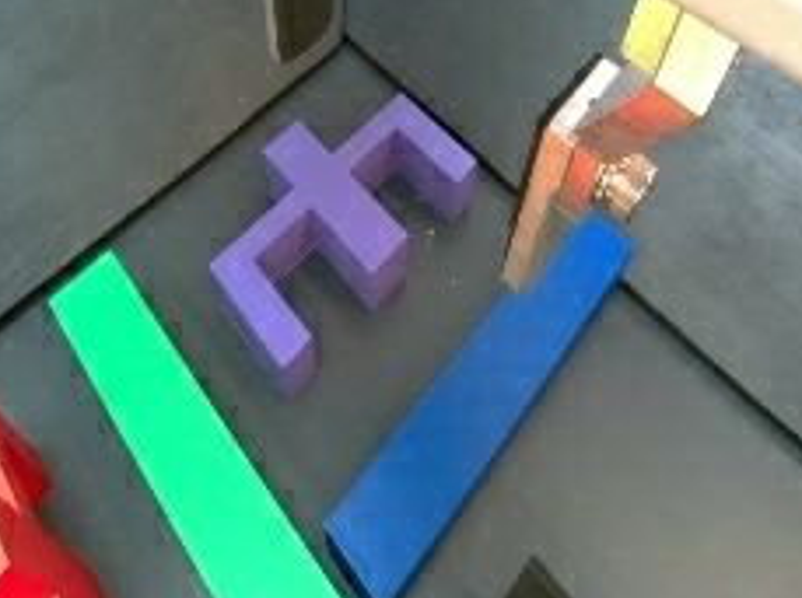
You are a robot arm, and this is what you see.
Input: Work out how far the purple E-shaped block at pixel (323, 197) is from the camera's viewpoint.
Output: 32.9 cm
